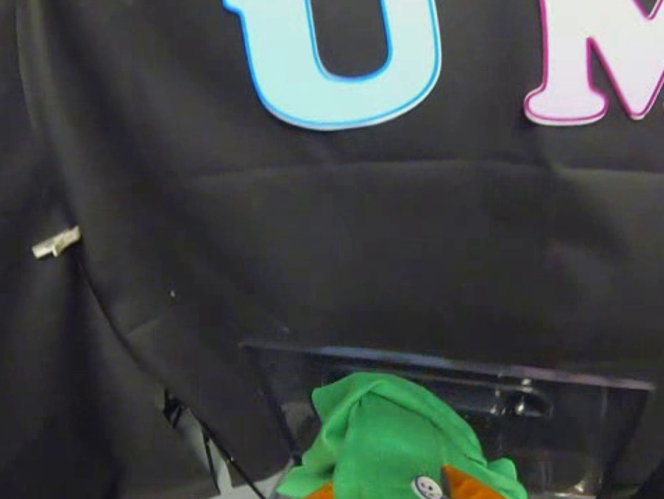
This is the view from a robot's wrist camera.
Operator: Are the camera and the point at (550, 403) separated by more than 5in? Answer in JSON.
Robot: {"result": true}
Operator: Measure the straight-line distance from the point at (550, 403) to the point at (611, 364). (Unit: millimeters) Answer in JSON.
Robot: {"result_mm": 541}
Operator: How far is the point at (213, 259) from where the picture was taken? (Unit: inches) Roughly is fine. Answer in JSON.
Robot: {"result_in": 35}
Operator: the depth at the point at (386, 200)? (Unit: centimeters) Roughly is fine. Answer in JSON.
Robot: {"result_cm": 71}
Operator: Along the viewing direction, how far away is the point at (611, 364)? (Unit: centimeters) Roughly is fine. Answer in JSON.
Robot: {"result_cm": 72}
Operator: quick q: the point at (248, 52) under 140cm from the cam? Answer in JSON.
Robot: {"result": true}
